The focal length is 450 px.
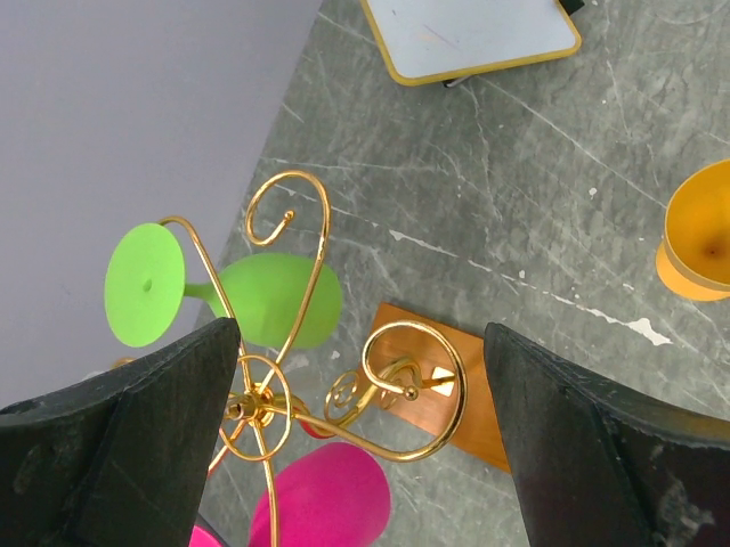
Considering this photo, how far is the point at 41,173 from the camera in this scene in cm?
48.7

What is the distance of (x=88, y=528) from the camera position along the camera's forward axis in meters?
0.073

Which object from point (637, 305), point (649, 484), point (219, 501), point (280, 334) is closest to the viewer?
point (649, 484)

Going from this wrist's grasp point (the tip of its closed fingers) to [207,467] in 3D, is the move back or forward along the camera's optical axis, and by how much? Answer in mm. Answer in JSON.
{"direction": "back", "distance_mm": 26}

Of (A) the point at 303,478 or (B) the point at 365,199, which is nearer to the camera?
(A) the point at 303,478

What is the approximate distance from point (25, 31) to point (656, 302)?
66.4 cm

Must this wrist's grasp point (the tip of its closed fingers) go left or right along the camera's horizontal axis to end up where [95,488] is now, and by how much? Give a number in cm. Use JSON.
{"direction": "left", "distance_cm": 4.6}

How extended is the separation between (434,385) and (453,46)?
0.350 m

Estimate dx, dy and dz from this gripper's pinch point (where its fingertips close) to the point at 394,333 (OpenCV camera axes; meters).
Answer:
(0.035, 0.049, 0.384)

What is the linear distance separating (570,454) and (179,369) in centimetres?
8.7

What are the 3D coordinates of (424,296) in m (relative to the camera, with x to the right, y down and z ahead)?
(0.074, 0.025, 0.541)

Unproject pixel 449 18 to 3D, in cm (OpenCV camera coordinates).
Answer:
(9.0, -27.0, 46.3)

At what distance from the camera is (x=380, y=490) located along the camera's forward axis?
1.111 feet

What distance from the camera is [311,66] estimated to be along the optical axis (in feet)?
2.234

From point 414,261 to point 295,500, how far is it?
33.1 centimetres

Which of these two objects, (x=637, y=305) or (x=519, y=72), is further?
(x=519, y=72)

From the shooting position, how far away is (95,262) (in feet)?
1.874

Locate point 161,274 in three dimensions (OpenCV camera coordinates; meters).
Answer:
(-0.121, -0.001, 0.266)

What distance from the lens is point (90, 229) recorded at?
551 millimetres

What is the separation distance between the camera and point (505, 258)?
1.638 ft

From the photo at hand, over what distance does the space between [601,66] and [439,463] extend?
1.544ft

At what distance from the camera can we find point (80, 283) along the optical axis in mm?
565

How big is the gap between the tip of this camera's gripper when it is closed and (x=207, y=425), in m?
0.057

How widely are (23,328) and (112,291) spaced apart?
0.357m

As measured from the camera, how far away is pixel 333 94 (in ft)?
2.139

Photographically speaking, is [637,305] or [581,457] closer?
[581,457]

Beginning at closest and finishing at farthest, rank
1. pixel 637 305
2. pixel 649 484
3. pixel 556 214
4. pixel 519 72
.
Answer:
pixel 649 484 → pixel 637 305 → pixel 556 214 → pixel 519 72
